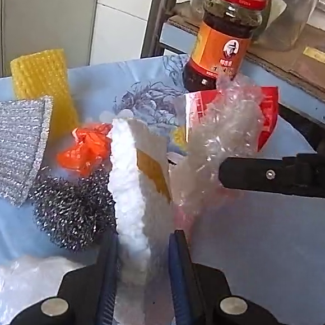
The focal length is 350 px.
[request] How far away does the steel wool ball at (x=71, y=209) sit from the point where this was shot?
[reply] Roughly 0.197 m from the viewpoint.
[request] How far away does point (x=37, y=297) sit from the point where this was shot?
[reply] Roughly 0.152 m from the viewpoint.
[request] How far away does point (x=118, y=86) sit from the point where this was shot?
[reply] Roughly 0.372 m from the viewpoint.
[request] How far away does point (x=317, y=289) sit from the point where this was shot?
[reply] Roughly 0.239 m from the viewpoint.
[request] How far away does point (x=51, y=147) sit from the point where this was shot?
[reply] Roughly 0.289 m from the viewpoint.
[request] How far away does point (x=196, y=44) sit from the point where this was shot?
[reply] Roughly 0.381 m from the viewpoint.
